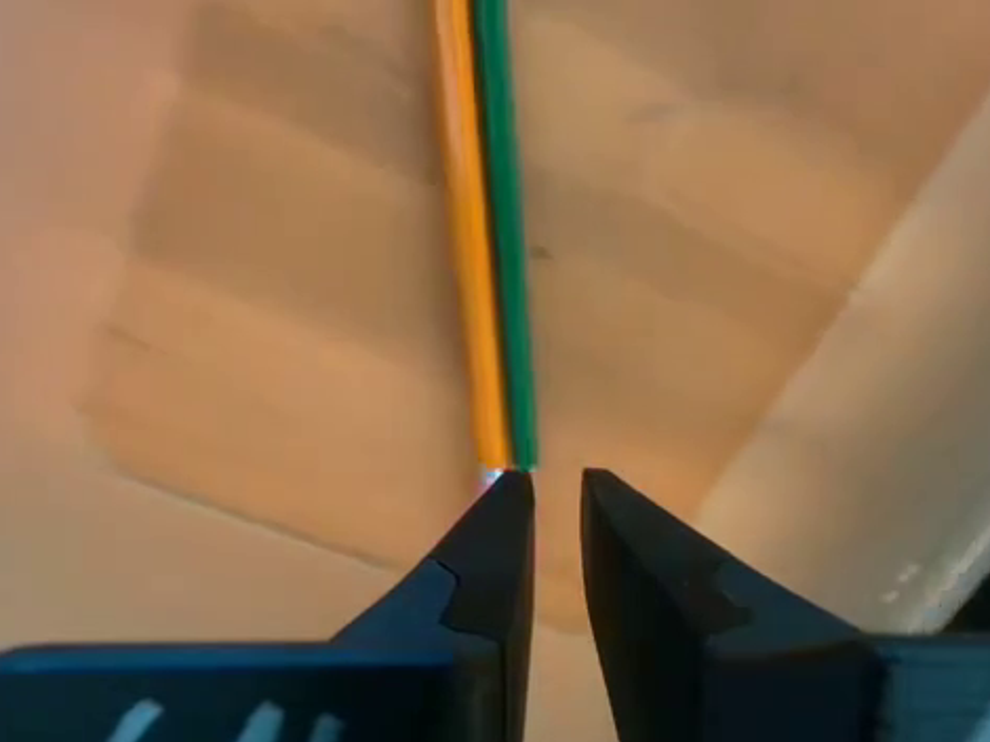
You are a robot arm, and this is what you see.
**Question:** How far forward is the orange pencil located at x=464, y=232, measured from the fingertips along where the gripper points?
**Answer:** 66mm from the fingertips.

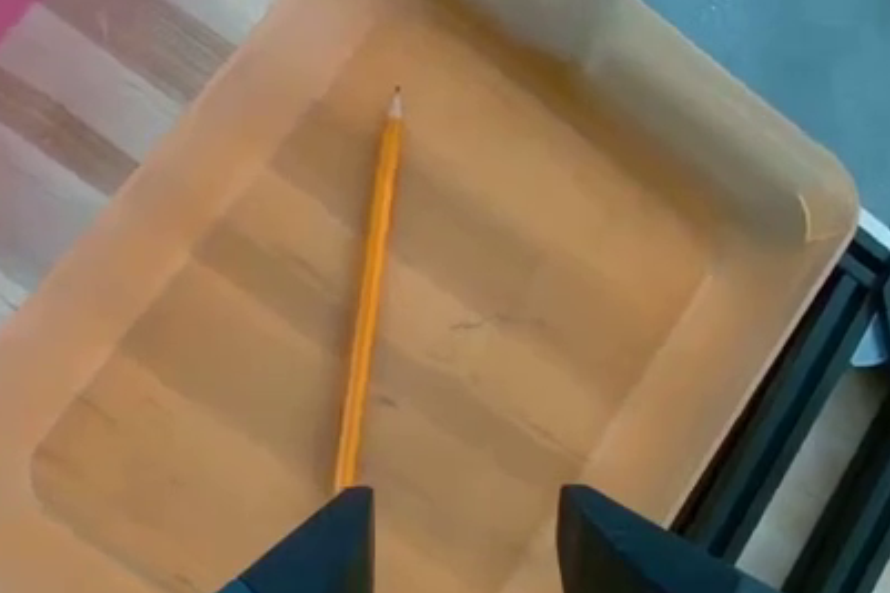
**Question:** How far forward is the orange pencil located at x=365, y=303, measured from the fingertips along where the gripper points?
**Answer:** 166mm from the fingertips.

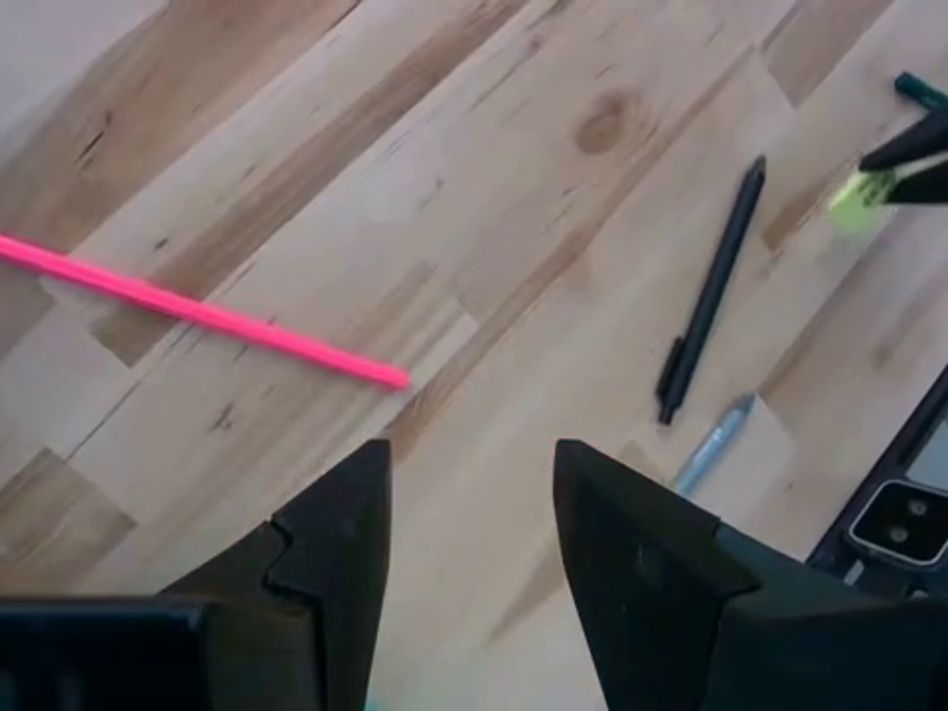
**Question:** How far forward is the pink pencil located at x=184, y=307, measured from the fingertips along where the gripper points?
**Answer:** 138mm from the fingertips.

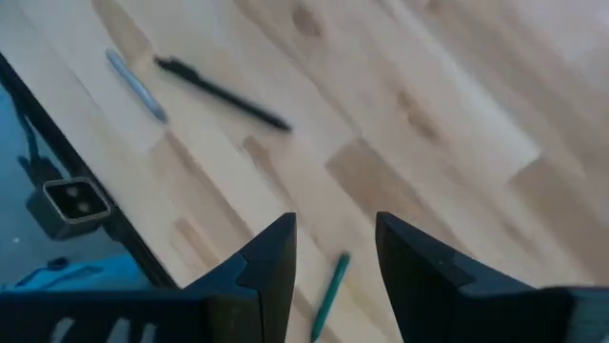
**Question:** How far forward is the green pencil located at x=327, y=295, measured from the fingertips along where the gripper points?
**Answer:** 115mm from the fingertips.

